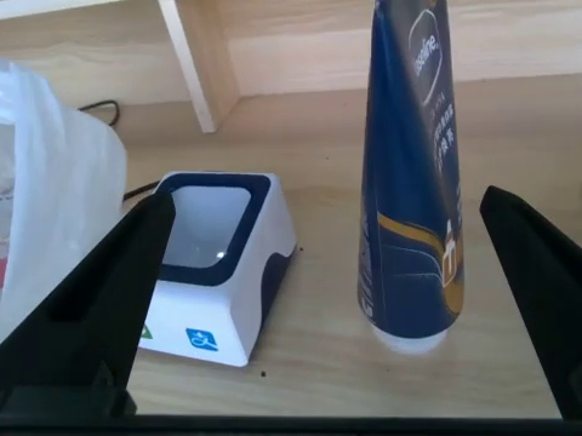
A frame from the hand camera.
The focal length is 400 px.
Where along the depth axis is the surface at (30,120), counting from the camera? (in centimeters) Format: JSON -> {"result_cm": 26.7}
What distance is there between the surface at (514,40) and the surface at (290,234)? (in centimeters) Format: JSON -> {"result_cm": 33.9}
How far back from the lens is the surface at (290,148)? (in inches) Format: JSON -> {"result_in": 16.7}
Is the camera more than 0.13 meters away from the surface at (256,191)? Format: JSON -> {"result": true}
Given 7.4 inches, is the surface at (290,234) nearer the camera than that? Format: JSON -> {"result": false}
